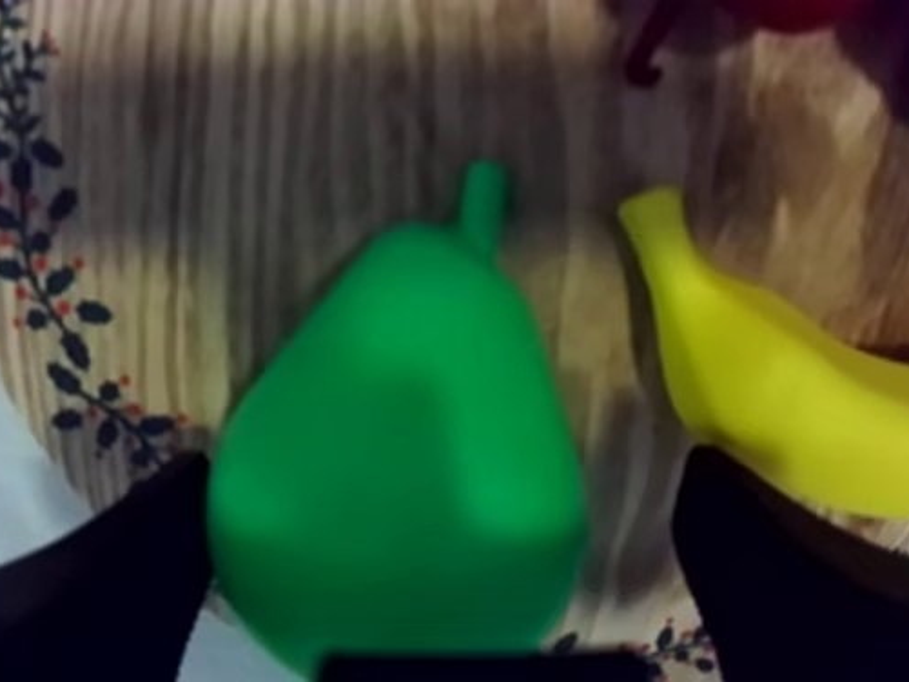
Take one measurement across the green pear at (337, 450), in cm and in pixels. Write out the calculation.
Physical size ≈ 5.7 cm
Endpoints: (209, 485), (556, 392)
Size in the image = √((556 - 209)² + (485 - 392)²) = 359 px
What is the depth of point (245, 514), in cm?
10.0
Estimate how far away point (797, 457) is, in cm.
12.8
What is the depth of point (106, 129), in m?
0.121
